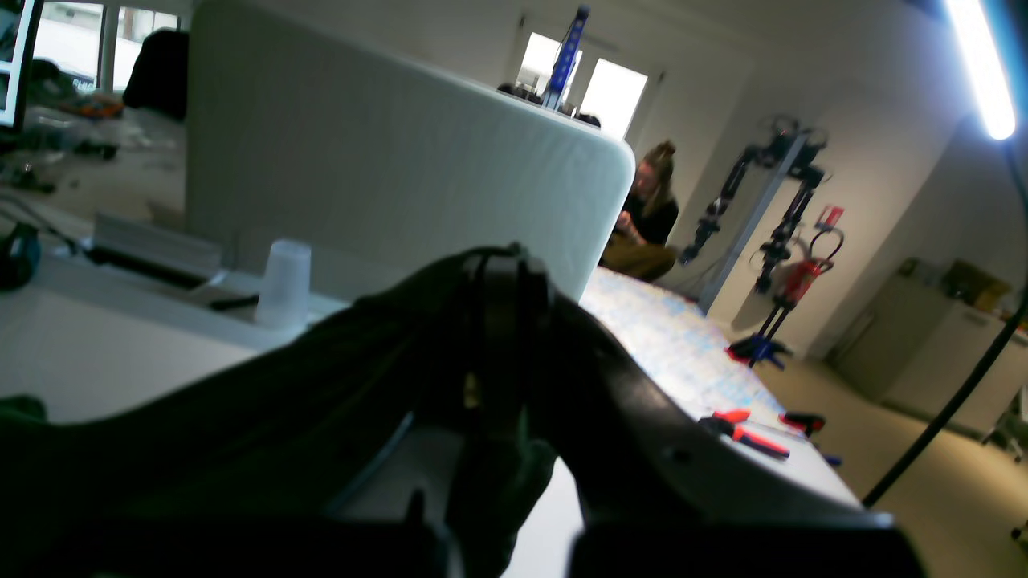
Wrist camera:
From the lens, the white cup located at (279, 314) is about 71.5 centimetres away.
